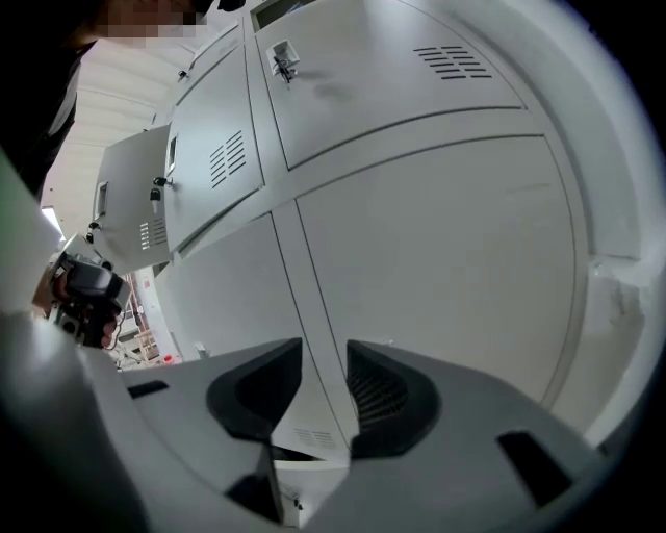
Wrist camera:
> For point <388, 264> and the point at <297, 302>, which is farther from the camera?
The point at <297, 302>
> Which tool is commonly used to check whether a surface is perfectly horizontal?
A spirit level.
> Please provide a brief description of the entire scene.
The photo is a wide-angle view past two gripper jaws with black tips, facing a row of pale grey metal cabinets with slotted vents and locks. One cabinet door on the left stands open. A partly visible person with a blurred face is at the upper left, and a hand holds a dark device at the left edge.
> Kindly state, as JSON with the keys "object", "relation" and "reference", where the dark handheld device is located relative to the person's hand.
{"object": "dark handheld device", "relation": "in", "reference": "person's hand"}
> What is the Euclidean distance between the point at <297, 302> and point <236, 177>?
0.165 metres
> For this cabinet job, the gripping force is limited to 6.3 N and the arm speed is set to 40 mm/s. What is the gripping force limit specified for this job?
The gripping force is limited to 6.3 N.
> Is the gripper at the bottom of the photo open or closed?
It is open.
